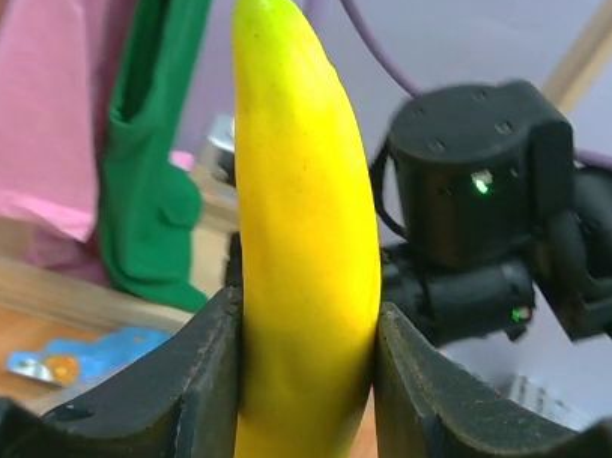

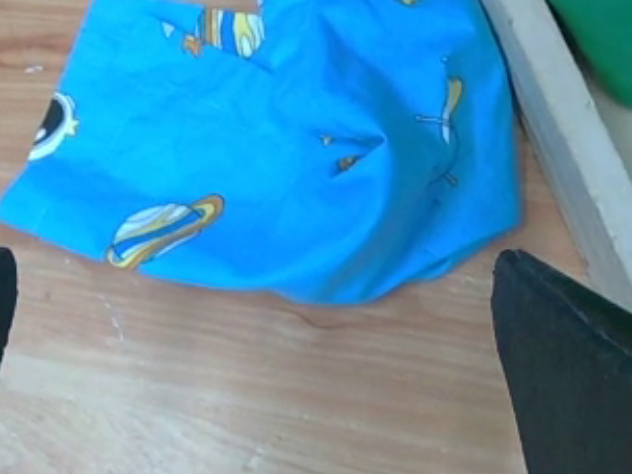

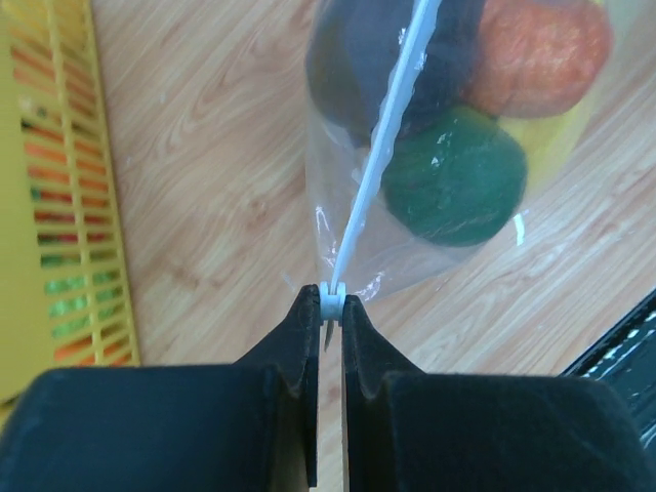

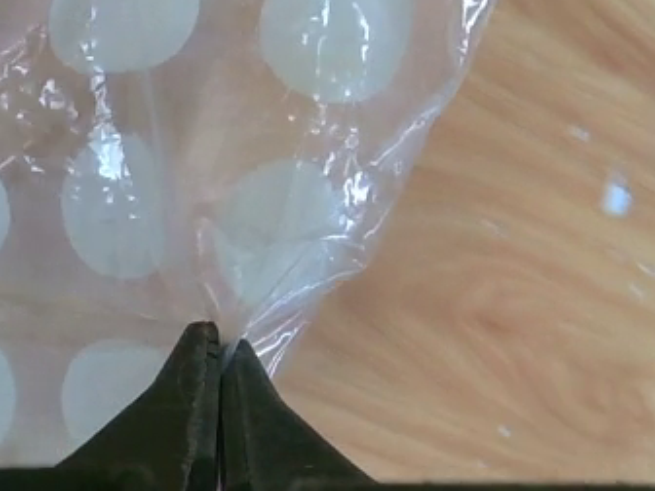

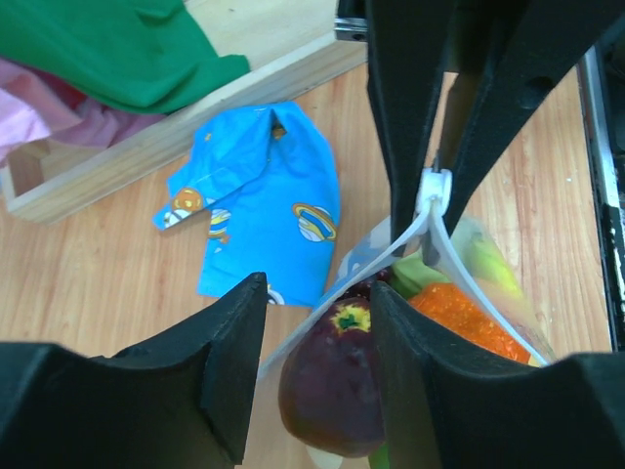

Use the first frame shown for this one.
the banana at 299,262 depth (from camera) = 11.5cm
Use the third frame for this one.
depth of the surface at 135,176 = 36.4cm
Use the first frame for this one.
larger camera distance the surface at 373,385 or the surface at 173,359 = The surface at 373,385
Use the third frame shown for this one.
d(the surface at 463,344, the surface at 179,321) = 25.0cm
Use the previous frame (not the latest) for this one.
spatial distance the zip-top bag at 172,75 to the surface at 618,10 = 14.0cm
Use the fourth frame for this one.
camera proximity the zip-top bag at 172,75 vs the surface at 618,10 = The zip-top bag at 172,75
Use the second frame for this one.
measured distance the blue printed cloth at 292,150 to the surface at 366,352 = 9.3cm
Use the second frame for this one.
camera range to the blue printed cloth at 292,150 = 36.1cm
